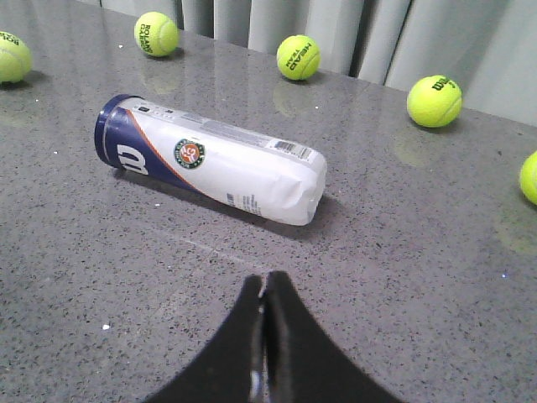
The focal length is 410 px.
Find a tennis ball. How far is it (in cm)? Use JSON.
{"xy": [435, 96], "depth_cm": 52.2}
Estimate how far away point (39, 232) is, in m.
0.354
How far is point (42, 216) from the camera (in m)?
0.369
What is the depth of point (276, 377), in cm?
8.5
